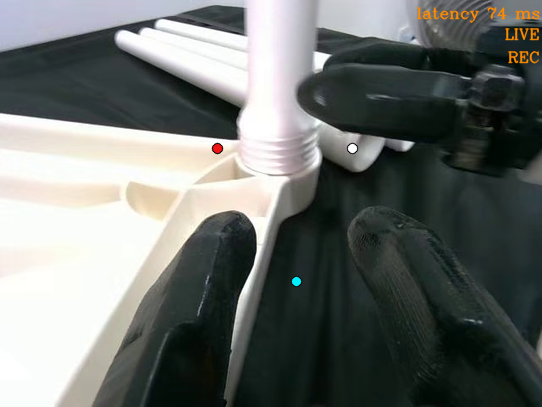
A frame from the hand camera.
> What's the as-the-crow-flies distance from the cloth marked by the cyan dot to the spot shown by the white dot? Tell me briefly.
Best guess: 4.5 inches.
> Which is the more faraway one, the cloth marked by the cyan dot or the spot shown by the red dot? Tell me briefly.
The spot shown by the red dot is more distant.
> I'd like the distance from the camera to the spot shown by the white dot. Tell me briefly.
Depth: 10.1 inches.
